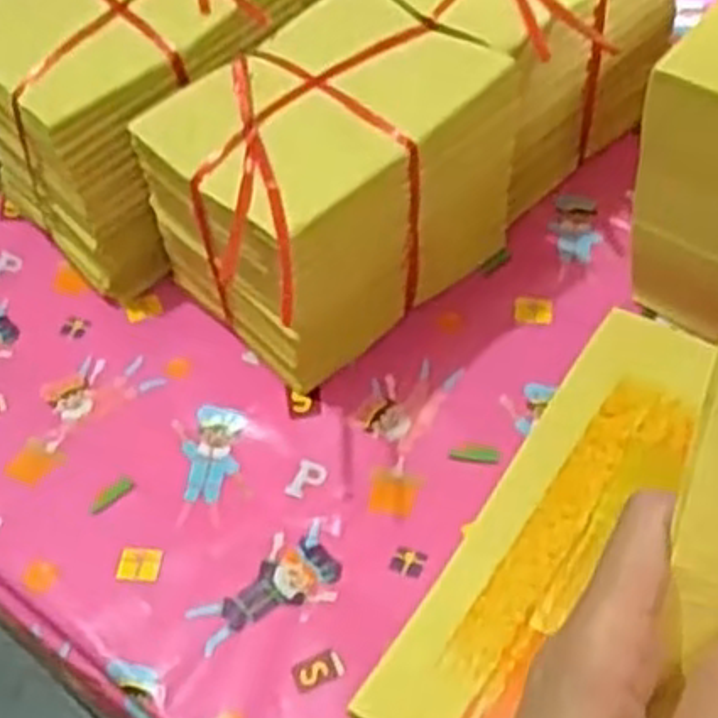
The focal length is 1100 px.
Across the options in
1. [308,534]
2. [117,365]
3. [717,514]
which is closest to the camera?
[717,514]

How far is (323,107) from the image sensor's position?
54.6cm

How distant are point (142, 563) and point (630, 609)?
32.4 centimetres

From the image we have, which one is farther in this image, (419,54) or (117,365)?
(117,365)

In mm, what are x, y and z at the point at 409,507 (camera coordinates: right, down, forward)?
(26, 75, 553)

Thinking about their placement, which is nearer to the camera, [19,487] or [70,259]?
[19,487]

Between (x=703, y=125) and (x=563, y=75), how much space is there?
4.85 inches

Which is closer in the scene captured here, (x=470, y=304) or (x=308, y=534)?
(x=308, y=534)

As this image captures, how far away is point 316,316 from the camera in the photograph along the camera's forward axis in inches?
22.12

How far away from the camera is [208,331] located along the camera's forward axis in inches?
24.97

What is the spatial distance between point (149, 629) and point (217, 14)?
1.062 feet

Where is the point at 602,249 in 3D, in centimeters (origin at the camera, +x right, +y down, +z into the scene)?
(14.4, -6.5, 65.3)

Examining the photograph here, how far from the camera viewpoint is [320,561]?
0.536 metres

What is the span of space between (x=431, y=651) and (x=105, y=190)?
0.309m

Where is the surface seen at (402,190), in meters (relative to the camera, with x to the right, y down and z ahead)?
(0.022, -0.083, 0.546)

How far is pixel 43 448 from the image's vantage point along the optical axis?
1.932ft

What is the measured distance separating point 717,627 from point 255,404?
354 millimetres

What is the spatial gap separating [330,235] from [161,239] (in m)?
0.139

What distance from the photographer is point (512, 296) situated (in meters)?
0.632

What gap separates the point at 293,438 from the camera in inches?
22.98

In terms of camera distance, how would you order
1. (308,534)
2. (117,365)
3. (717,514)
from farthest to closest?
(117,365), (308,534), (717,514)

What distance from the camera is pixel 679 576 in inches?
10.98

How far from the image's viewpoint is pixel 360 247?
1.813 ft
